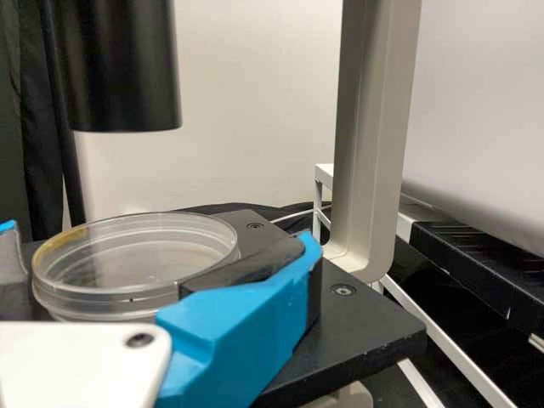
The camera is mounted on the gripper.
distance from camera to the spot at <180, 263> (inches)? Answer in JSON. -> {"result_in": 7}
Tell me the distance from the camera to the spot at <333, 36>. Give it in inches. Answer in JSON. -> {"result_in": 35}
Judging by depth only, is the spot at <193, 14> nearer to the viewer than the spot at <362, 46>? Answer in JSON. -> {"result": false}
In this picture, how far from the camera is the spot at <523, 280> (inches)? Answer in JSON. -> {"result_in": 10}
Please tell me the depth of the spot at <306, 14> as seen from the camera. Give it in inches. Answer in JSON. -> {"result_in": 34}
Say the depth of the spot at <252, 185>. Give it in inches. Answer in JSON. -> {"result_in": 37}
